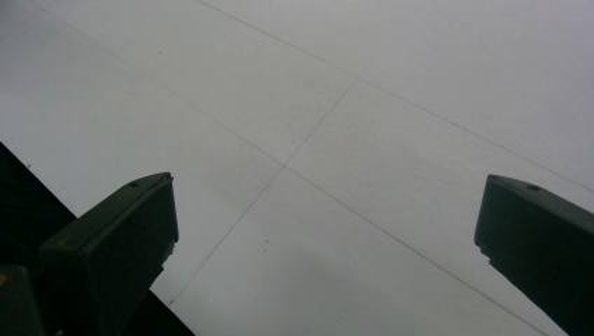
(1) Point 111,147 — depth?
(a) 40.3 cm (b) 22.3 cm
Solution: (b) 22.3 cm
(2) Point 355,234 — depth?
(a) 65.4 cm (b) 18.3 cm (c) 123.7 cm (d) 34.6 cm
Solution: (b) 18.3 cm
(3) Point 576,70 — depth?
(a) 22.3 cm (b) 45.0 cm (c) 90.7 cm
Solution: (a) 22.3 cm
(4) Point 60,178 — depth?
(a) 36.8 cm (b) 21.4 cm
Solution: (b) 21.4 cm
(5) Point 304,206 — depth?
(a) 34.2 cm (b) 60.5 cm (c) 107.2 cm (d) 19.3 cm
Solution: (d) 19.3 cm
(6) Point 168,151 — depth?
(a) 47.1 cm (b) 21.8 cm
Solution: (b) 21.8 cm
